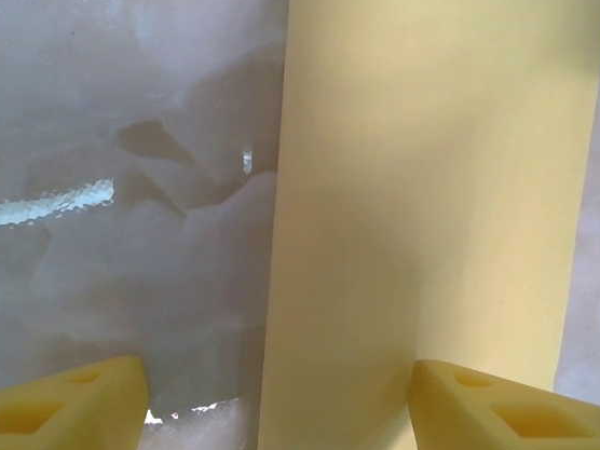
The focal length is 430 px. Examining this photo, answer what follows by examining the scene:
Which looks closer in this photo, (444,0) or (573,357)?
(444,0)

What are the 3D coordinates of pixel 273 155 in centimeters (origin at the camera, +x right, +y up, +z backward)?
(-0.6, 1.5, -9.3)

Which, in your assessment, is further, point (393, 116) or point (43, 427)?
point (393, 116)

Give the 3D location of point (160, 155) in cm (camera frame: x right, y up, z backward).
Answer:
(-2.9, 1.4, -8.6)

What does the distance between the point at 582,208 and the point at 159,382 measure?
11.8cm

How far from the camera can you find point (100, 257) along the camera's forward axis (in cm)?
8.6

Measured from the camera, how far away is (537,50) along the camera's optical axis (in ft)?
0.332

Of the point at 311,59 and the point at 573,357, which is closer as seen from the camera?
the point at 311,59

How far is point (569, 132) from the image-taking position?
0.357ft

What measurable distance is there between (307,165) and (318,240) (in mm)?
17

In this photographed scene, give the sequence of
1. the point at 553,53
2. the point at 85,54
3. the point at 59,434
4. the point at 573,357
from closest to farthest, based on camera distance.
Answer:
the point at 59,434, the point at 85,54, the point at 553,53, the point at 573,357

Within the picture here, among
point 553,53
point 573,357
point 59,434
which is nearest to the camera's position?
point 59,434

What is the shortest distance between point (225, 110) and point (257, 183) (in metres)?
0.017

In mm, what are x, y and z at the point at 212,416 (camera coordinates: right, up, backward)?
(-21, -45, -100)

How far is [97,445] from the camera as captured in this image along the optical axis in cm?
7.0

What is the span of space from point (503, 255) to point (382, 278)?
3.3cm

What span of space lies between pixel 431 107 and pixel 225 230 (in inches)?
2.08

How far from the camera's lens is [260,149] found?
0.092 metres

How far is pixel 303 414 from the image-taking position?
10.1 cm

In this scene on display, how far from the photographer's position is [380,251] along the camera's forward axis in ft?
0.323

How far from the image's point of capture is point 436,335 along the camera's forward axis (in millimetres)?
106

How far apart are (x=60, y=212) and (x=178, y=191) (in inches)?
0.94

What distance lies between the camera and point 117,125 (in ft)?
0.272
